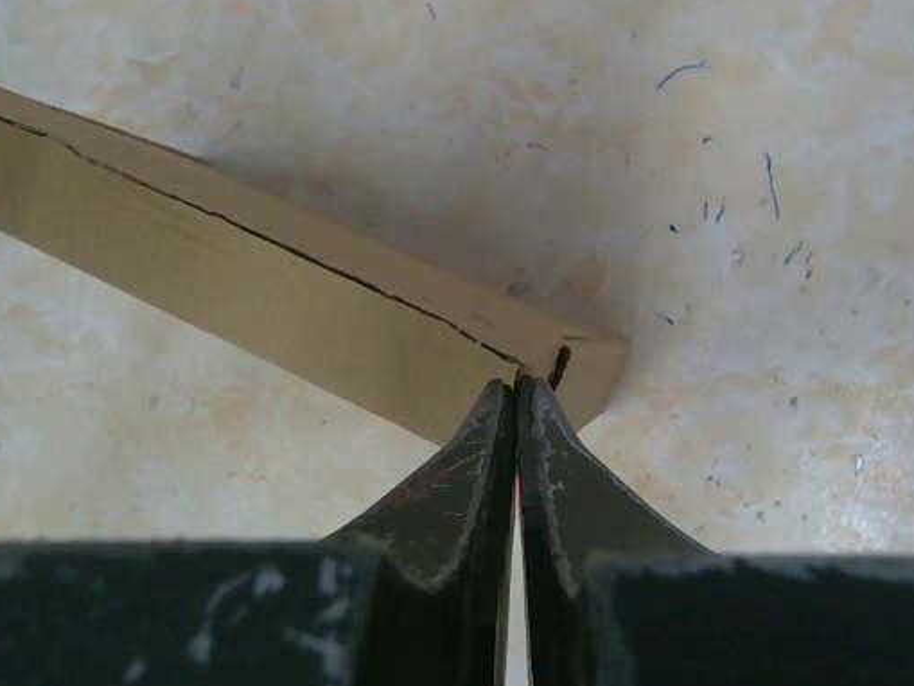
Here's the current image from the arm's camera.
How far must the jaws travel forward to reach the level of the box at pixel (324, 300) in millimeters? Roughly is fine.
28 millimetres
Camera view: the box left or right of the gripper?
left
